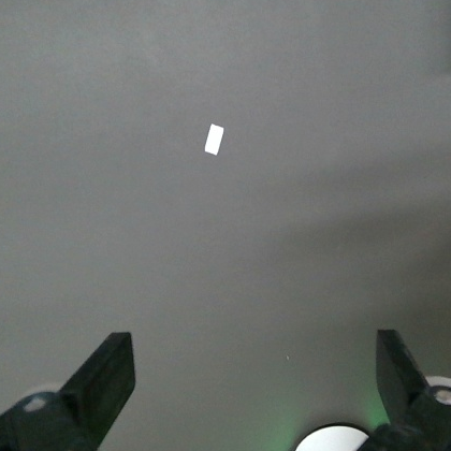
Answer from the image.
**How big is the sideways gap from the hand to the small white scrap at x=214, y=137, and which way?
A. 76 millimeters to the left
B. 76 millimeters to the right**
A. 76 millimeters to the left

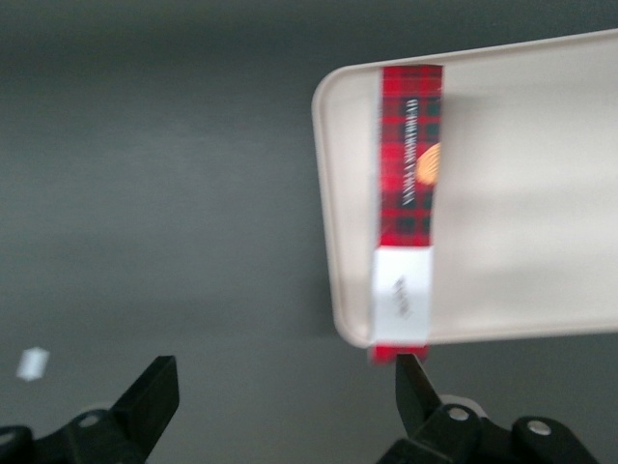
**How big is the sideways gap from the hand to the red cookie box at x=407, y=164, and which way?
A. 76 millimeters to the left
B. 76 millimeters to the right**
B. 76 millimeters to the right

